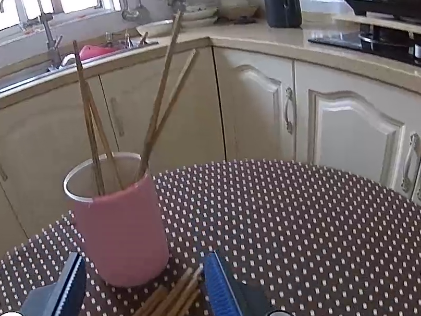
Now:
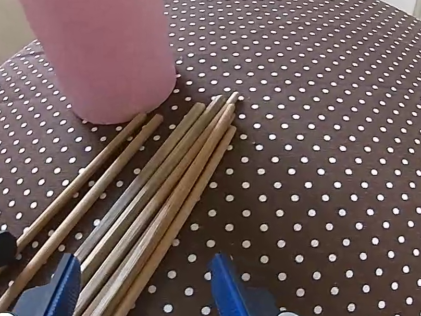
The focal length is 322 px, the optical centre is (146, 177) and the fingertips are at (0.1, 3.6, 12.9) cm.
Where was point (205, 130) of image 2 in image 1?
[193, 285]
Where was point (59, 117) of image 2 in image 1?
[89, 278]
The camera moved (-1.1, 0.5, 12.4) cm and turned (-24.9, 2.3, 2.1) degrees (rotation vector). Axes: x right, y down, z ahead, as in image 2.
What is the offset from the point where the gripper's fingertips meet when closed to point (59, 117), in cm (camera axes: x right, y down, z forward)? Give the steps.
In image 1: (89, 278)
Lens distortion: small
Without the rotation = (89, 278) rotated by (24.9, -2.3, -2.1) degrees = (79, 137)
Shift in x = 79 - 59 = 20 px
Pixels from centre = 79 - 146 = -67 px
Depth = (focal length * move right - pixels from centre * move ahead) / shift = (322 * (-1.1) - (-67) * 12.4) / 20 = (-354.2 - (-830.8)) / 20 = 476.6 / 20 = 23.8 cm
Right of the camera: about -6.7 cm
Down from the camera: about -4.6 cm
Offset = (right, down, depth) - fingertips = (-6.7, -4.6, 23.8) - (0.1, 3.6, 12.9) = (-6.8, -8.2, 10.9) cm
Between the fingers? no
